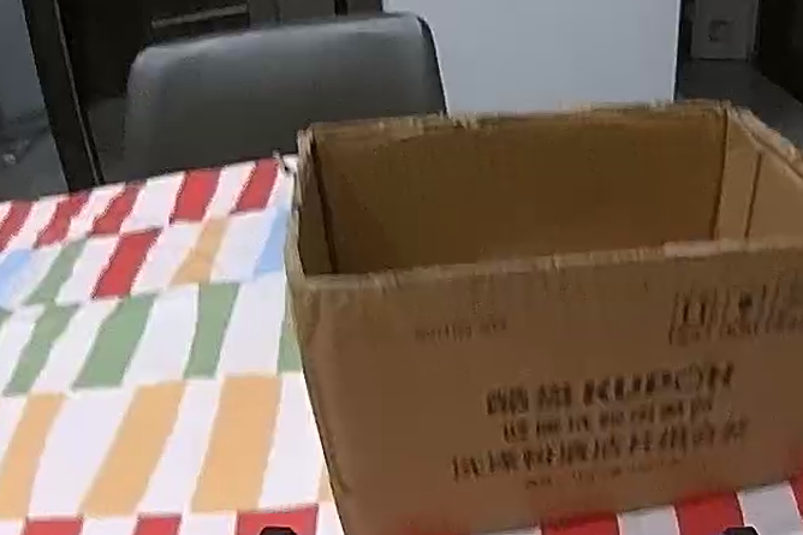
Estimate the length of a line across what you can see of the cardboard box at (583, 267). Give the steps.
Real size ≈ 19.9 cm
Opposite edges: (564, 113), (615, 510)
Size in the image = √((615 − 564)² + (510 − 113)²) = 400 px
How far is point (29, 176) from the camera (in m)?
1.51
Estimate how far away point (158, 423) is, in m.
0.40
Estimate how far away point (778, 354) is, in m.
0.29
